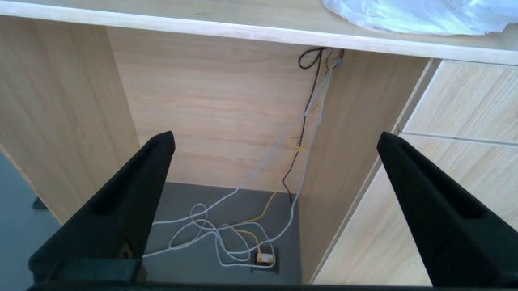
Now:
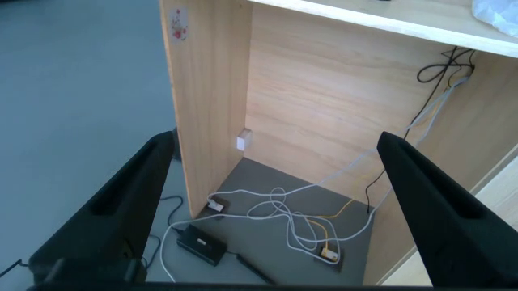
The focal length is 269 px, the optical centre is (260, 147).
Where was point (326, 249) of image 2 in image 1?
[260, 253]
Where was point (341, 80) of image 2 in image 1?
[227, 80]
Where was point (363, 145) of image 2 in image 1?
[269, 140]
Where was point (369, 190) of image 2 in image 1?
[286, 180]
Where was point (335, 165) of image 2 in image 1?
[249, 165]
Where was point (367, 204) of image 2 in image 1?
[288, 193]
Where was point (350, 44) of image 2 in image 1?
[224, 42]
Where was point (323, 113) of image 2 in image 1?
[220, 117]
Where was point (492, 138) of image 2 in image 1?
[369, 121]
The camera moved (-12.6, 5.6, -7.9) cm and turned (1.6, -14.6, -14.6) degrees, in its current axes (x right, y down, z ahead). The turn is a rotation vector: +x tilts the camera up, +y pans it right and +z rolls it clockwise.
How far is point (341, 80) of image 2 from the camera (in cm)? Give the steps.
In image 1: (227, 80)
Lens distortion: small
Corrected for the turn = (227, 80) rotated by (-1.6, 14.6, 14.6) degrees = (312, 90)
Shift in x = 312 − 341 = -29 px
Pixels from centre = 312 − 260 = 52 px
Depth = (focal length × move right − pixels from centre × move ahead) / shift = (269 × (-12.6) − 52 × (-7.9)) / (-29) = (-3389.4 − (-410.8)) / (-29) = -2978.6 / (-29) = 102.7 cm
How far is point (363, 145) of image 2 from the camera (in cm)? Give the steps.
In image 1: (269, 140)
Lens distortion: small
Corrected for the turn = (269, 140) rotated by (-1.6, 14.6, 14.6) degrees = (340, 159)
Shift in x = 340 − 363 = -23 px
Pixels from centre = 340 − 260 = 80 px
Depth = (focal length × move right − pixels from centre × move ahead) / shift = (269 × (-12.6) − 80 × (-7.9)) / (-23) = (-3389.4 − (-632)) / (-23) = -2757.4 / (-23) = 119.9 cm
